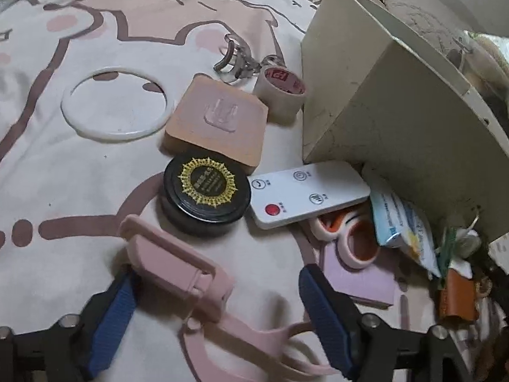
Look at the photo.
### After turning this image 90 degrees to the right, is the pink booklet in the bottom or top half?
Bottom

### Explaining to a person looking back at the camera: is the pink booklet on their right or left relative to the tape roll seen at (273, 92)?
Left

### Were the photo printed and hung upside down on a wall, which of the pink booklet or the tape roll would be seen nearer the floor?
The tape roll

